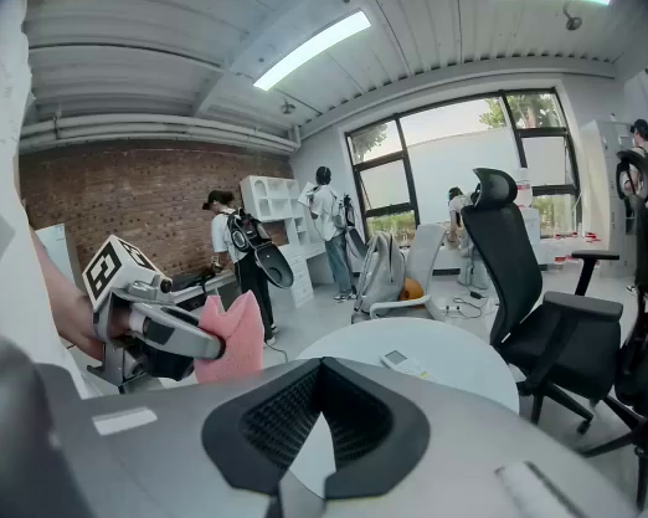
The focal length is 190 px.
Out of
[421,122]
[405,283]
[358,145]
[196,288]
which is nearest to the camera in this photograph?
[405,283]

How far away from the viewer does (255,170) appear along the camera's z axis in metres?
2.708

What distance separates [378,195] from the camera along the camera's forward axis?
3.133m

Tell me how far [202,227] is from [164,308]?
234.9cm

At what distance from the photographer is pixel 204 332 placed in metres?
0.156

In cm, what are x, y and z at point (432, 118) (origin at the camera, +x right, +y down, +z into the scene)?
(177.8, -232.6, 242.1)

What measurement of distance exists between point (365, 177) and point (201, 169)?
2584mm

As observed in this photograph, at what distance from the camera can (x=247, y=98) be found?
1.906 metres

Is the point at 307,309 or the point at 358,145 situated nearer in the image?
the point at 307,309

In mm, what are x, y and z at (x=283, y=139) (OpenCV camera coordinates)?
(-667, -1986, 2791)

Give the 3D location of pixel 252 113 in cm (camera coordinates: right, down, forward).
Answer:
(-102.8, -211.5, 223.8)

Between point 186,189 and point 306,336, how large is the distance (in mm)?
2196

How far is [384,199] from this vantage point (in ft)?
10.151

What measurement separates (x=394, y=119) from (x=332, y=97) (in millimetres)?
1105

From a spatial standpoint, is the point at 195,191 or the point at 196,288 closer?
the point at 196,288

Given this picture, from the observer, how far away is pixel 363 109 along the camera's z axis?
8.508ft

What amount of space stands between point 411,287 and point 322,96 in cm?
301.7

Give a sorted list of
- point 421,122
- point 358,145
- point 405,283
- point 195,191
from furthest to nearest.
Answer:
point 358,145 > point 421,122 > point 195,191 > point 405,283

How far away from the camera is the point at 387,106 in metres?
2.443

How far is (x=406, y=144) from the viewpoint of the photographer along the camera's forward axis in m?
2.720

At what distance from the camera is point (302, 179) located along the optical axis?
334.0cm

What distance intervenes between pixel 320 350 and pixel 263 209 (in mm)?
2473

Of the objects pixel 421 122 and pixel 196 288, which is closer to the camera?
pixel 196 288
